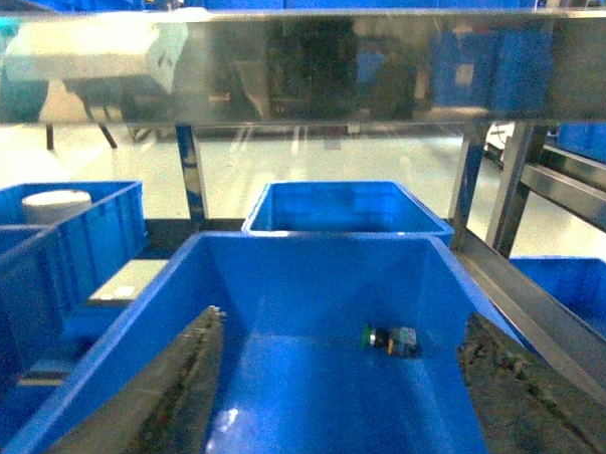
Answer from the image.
From this vantage point, how far off is the surface at column 65, row 255?
A) 34.8 centimetres
B) 17.8 centimetres
C) 9.1 centimetres
D) 67.9 centimetres
D)
Figure out whether the surface at column 185, row 280 or the surface at column 568, row 417 is nearer the camera.
A) the surface at column 568, row 417
B) the surface at column 185, row 280
A)
Depth difference? the surface at column 537, row 135 vs. the surface at column 418, row 283.
A) 26.2 centimetres
B) 54.2 centimetres
A)
Tell me how far into the scene the surface at column 532, row 440 sits, measured from the camera.
A) 10.7 centimetres
B) 4.9 centimetres
C) 3.3 centimetres
D) 7.3 centimetres
D)
How far is the surface at column 199, row 419 from me, looking through this camera?
A) 8.5 centimetres
B) 1.3 centimetres
C) 4.5 centimetres
D) 2.4 centimetres
A)
